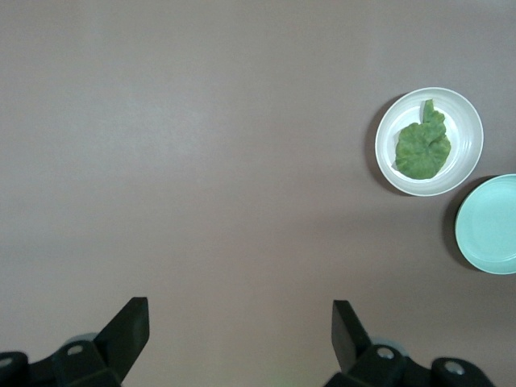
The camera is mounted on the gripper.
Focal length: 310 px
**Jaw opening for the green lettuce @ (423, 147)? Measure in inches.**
4.6 in

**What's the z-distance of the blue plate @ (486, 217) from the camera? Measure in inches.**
24.0 in

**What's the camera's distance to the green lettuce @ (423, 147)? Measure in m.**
0.580 m

